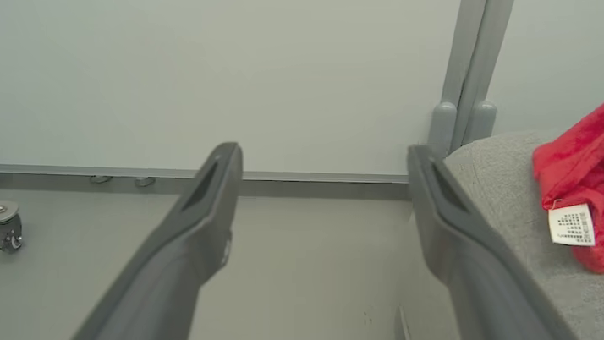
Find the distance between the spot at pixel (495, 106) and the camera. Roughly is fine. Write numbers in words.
seventy-one centimetres
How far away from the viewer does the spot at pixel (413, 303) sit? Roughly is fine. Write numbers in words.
forty-six centimetres
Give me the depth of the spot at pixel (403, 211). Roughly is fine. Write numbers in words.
eighty-three centimetres
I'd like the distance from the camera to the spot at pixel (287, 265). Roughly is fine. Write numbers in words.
seventy-four centimetres
